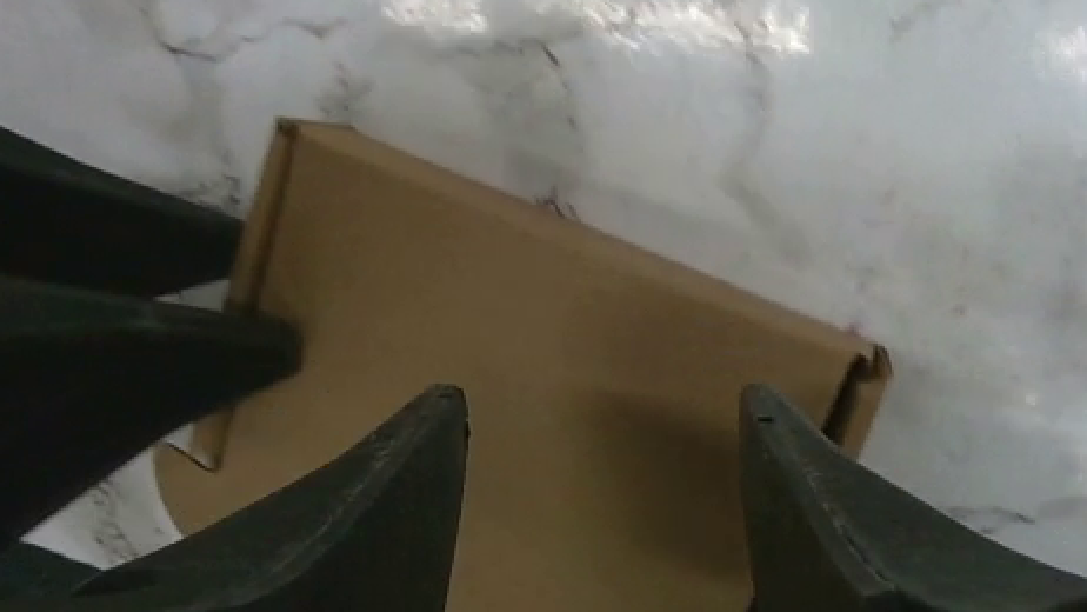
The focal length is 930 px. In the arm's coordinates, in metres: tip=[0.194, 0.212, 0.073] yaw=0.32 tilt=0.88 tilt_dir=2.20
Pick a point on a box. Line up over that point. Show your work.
Box: at (563, 398)
Where the gripper would land: (652, 382)
Gap right in the picture ≈ -0.018 m
Gap up in the picture ≈ -0.004 m
Picture right, in the arm's axes = (cos(yaw), sin(yaw)) = (cos(0.32), sin(0.32)) = (0.949, 0.315)
Picture up, in the arm's axes = (-sin(yaw), cos(yaw)) = (-0.315, 0.949)
Move = gap right × picture right + gap up × picture up = -0.018 × (0.949, 0.315) + (-0.004) × (-0.315, 0.949) = (-0.016, -0.009) m
Goal = tip + move = (0.194, 0.212) + (-0.016, -0.009) = (0.178, 0.203) m
Length of the move = √((-0.016)² + (-0.009)²) = 0.018 m
Lined up before the move (within 0.02 m)? 0.018 < 0.02, so yes
